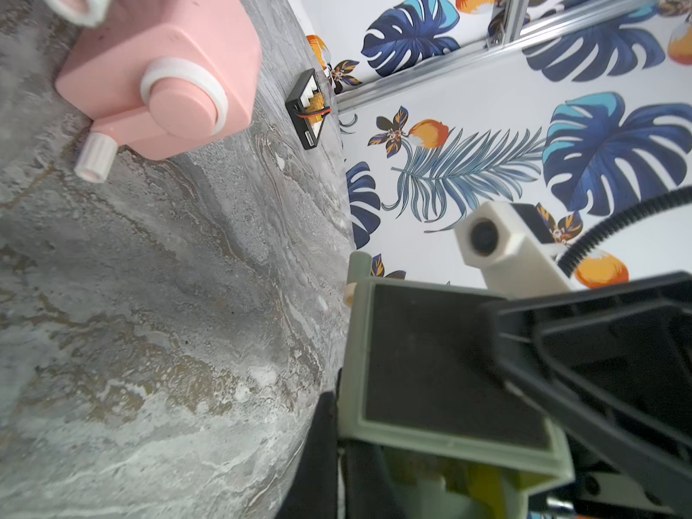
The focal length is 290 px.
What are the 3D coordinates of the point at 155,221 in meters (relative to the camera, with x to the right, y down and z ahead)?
(-0.112, -0.021, 0.168)

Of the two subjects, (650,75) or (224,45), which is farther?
(650,75)

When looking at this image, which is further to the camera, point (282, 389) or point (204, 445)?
point (282, 389)

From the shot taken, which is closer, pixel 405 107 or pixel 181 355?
pixel 181 355

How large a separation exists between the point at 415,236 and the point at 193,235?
526mm

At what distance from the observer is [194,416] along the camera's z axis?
0.577ft

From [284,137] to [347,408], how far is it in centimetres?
33.7

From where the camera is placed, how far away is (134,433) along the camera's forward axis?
14.2 cm

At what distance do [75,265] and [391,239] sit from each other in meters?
0.583

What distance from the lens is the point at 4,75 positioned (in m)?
0.112

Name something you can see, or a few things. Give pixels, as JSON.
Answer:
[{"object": "tray", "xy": [443, 488]}]

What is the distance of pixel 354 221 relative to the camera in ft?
2.284

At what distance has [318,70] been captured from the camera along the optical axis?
0.548 metres

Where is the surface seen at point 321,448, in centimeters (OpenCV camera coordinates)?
(-0.6, 4.4, 7.5)

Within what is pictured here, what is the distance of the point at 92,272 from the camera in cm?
13.3

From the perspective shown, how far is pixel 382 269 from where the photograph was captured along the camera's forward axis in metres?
0.660

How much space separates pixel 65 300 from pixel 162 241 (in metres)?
0.056

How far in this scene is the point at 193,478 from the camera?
6.69 inches
